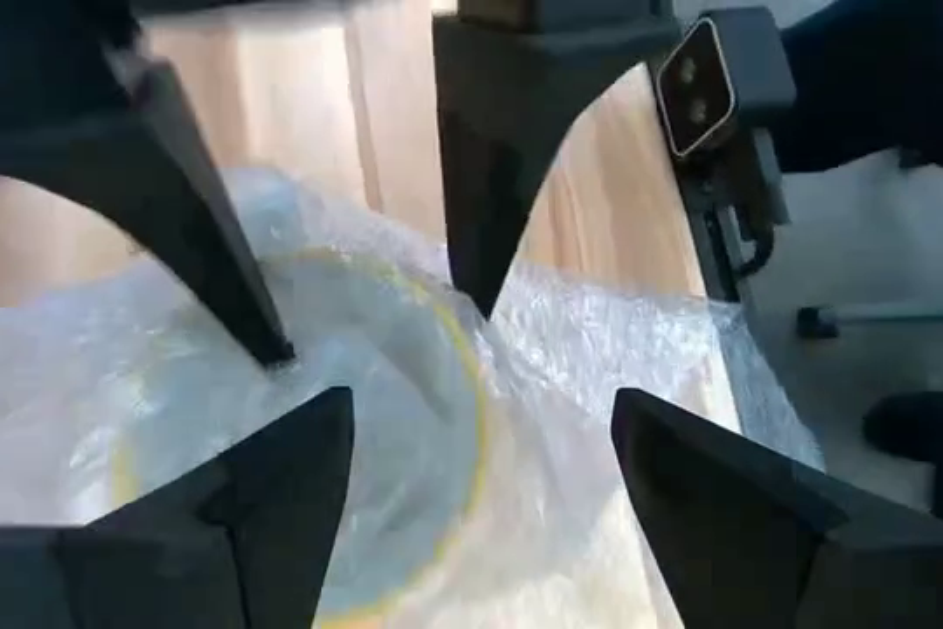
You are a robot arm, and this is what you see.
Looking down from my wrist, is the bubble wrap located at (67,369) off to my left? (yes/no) yes
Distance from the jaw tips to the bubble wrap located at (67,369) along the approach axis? 4.7 inches
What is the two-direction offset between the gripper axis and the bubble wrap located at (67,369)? left: 6.6 inches, down: 1.8 inches
